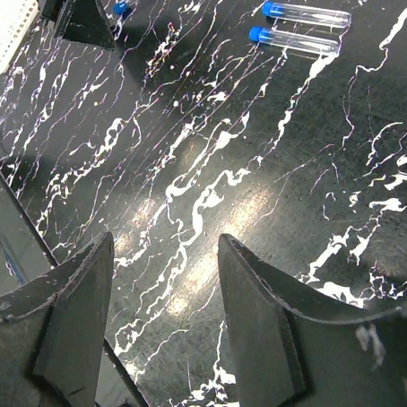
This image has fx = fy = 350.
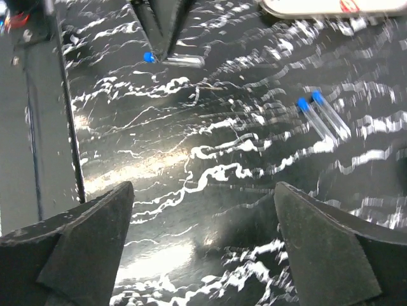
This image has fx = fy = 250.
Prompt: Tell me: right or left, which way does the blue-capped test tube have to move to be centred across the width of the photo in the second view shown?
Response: Left.

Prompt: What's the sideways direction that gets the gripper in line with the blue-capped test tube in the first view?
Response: Right.

